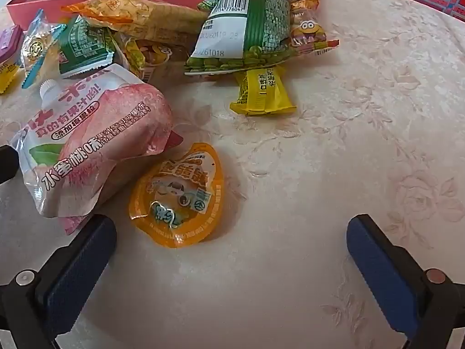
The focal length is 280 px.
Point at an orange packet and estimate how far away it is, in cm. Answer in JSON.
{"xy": [176, 202], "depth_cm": 10.0}
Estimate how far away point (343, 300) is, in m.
0.093
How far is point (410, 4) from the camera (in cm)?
24.3
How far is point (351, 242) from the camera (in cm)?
10.2
